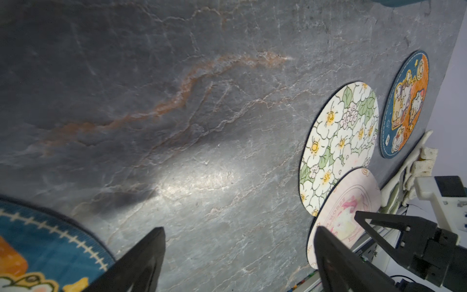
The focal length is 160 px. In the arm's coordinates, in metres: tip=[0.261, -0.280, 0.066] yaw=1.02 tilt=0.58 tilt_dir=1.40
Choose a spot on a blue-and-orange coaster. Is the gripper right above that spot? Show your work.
Blue-and-orange coaster: pixel (407, 93)
Spot straight below the gripper: (204, 196)
Error right in the image ≈ 0.369 m
Error up in the image ≈ 0.079 m
Image right, in the arm's axes = (cos(yaw), sin(yaw)) = (cos(1.02), sin(1.02)) = (0.523, 0.852)
Image up, in the arm's axes = (-sin(yaw), cos(yaw)) = (-0.852, 0.523)
Move = error right × image right + error up × image up = 0.369 × (0.523, 0.852) + 0.079 × (-0.852, 0.523) = (0.126, 0.356) m
Goal = tip + move = (0.261, -0.280) + (0.126, 0.356) = (0.387, 0.076) m
Distance to move = √(0.126² + 0.356²) = 0.378 m
Lined up (within 0.02 m)? 0.378 ≥ 0.02, so no
